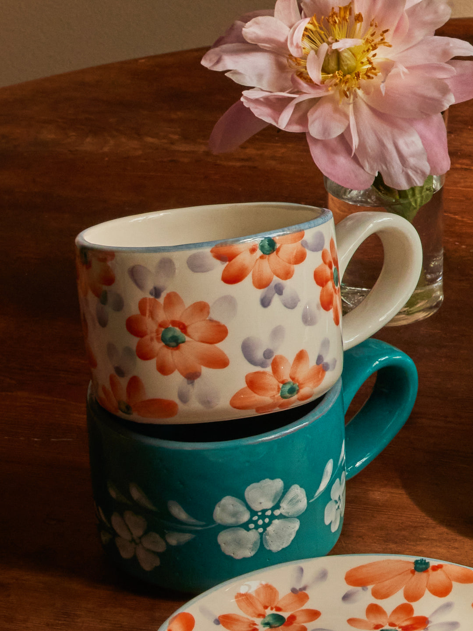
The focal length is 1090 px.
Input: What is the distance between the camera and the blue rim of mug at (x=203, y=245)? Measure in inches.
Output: Around 14.5 in.
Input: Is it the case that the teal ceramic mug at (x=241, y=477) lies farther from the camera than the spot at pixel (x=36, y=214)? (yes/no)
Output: No.
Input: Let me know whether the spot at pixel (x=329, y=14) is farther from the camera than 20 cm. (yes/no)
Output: Yes.
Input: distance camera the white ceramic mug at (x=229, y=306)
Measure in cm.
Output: Around 37.1 cm.
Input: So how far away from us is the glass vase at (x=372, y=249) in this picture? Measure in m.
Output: Around 0.622 m.
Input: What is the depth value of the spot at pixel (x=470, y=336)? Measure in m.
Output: Around 0.573 m.
